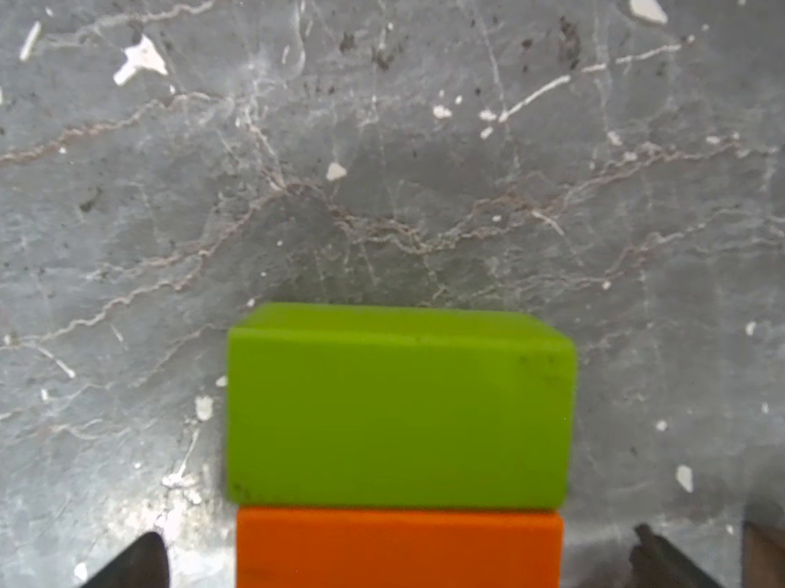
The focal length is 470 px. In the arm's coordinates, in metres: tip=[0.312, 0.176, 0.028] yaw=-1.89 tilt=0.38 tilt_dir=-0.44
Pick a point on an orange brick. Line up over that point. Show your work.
Orange brick: pixel (397, 585)
Going straight down, the gripper lands at: (412, 555)
Offset right in the image ≈ -0.003 m
Offset up in the image ≈ 0.001 m
Image right, in the arm's axes = (cos(yaw), sin(yaw)) = (cos(-1.89), sin(-1.89)) = (-0.314, -0.949)
Image up, in the arm's axes = (-sin(yaw), cos(yaw)) = (0.949, -0.314)
Move = offset right * image right + offset up * image up = -0.003 * (-0.314, -0.949) + 0.001 * (0.949, -0.314) = (0.002, 0.003) m
Target = tip + move = (0.312, 0.176) + (0.002, 0.003) = (0.314, 0.179) m
Length of the move = sqrt(0.002^2 + 0.003^2) = 0.004 m
Already lined up (within 0.02 m)? 0.004 < 0.02, so yes
